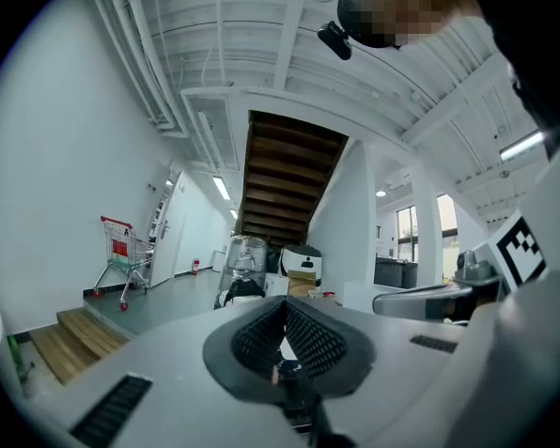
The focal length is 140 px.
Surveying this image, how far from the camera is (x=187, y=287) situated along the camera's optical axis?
226.3 centimetres

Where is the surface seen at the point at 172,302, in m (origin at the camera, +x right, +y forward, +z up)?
(-1.486, 1.525, -1.076)

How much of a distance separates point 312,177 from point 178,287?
295.3cm

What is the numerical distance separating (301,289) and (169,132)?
267.0 centimetres

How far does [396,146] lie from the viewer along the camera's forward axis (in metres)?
1.32

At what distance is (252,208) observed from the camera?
8.074 feet

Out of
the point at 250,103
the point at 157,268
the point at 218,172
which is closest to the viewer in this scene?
the point at 250,103

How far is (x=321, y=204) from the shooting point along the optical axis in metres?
2.53

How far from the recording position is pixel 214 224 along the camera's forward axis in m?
4.56

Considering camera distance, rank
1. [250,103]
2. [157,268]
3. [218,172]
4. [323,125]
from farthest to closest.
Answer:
[218,172], [157,268], [323,125], [250,103]

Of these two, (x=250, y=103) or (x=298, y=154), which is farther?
(x=298, y=154)

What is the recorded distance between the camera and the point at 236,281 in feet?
4.43

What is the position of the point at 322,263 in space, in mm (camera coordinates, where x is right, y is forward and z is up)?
(638, 2016, -592)

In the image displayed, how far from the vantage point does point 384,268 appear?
4.125 feet

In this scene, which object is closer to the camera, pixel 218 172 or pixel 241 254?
pixel 241 254

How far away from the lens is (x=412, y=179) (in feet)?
4.86

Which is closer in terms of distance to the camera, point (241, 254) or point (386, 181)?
point (241, 254)

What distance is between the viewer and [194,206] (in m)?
3.13

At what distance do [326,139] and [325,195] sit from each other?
1.01 meters

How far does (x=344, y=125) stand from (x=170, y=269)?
12.007 ft

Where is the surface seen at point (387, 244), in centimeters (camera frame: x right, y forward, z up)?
(543.7, 605.9, -103.3)

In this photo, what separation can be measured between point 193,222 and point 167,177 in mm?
1447

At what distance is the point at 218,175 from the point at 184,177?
0.69m
